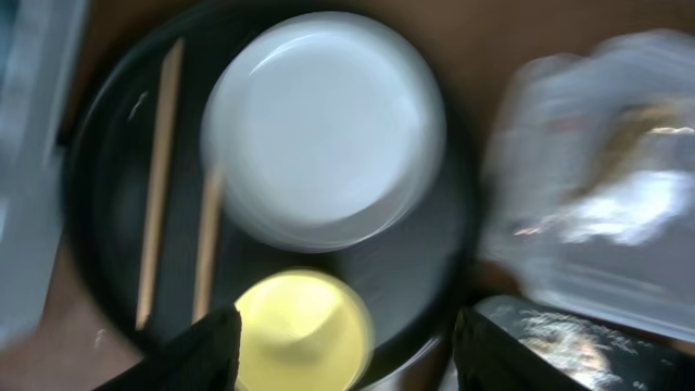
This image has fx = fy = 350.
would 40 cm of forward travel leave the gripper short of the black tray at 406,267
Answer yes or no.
no
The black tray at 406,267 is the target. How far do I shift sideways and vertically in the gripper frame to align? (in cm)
right: 6 cm, down: 13 cm
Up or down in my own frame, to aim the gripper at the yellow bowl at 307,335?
down
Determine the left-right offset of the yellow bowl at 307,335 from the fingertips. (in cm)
left: 3 cm
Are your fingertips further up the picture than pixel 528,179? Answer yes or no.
no
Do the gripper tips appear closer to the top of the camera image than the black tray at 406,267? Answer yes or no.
no
